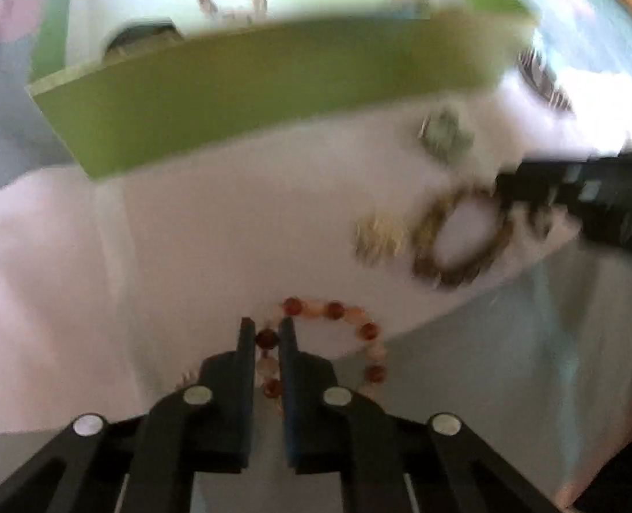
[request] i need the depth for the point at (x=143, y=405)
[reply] approx. 4.9 in
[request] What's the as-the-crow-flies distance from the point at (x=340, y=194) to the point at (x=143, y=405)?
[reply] approx. 5.2 in
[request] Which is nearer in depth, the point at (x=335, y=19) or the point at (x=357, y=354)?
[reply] the point at (x=335, y=19)
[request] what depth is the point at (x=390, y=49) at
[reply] approx. 5.7 in
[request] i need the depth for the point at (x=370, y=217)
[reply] approx. 6.6 in
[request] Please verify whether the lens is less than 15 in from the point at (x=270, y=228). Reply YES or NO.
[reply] YES
